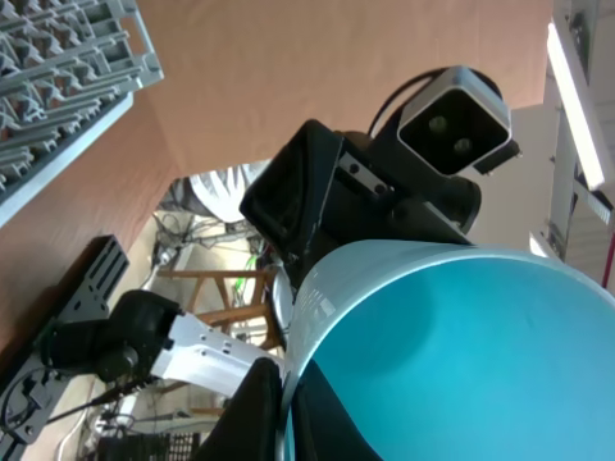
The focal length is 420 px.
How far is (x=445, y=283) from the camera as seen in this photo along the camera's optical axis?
0.12 meters

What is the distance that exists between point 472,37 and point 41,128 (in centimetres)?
75.1

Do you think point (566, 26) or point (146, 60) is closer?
point (146, 60)

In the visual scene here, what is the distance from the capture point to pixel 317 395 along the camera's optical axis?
0.239 feet

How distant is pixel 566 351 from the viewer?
9.7cm

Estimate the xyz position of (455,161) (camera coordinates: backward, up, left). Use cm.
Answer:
(-22.5, 3.6, -7.8)

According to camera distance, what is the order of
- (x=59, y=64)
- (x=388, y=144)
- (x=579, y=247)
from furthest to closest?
1. (x=579, y=247)
2. (x=59, y=64)
3. (x=388, y=144)

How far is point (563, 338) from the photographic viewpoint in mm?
96

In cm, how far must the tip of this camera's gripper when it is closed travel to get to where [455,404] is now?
5.9

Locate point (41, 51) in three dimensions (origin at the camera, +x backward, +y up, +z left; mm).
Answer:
(-532, 240, 357)

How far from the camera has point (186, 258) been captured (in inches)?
108.91

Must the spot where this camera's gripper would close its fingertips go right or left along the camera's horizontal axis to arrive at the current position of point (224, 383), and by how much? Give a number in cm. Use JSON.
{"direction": "left", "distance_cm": 8.6}

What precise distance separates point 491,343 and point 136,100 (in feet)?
2.72

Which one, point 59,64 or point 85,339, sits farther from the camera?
point 59,64

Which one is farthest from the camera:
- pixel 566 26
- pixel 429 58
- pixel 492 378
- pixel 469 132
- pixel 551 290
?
pixel 566 26

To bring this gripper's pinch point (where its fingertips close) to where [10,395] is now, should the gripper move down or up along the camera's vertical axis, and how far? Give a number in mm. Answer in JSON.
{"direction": "down", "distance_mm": 133}

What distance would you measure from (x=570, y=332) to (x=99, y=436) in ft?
7.03

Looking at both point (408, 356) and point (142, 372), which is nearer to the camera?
point (408, 356)

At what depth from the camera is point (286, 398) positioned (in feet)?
0.25

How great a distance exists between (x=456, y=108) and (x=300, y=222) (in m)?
0.10

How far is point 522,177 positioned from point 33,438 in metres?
3.69

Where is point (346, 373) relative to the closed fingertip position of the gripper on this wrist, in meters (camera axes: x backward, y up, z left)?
(-0.037, -0.011, -0.019)

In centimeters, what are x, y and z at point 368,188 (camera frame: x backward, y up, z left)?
(-23.6, 2.3, -3.4)

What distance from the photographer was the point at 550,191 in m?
3.50

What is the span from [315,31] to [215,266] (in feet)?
7.69

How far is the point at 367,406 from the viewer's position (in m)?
0.13

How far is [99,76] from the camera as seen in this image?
64.7cm
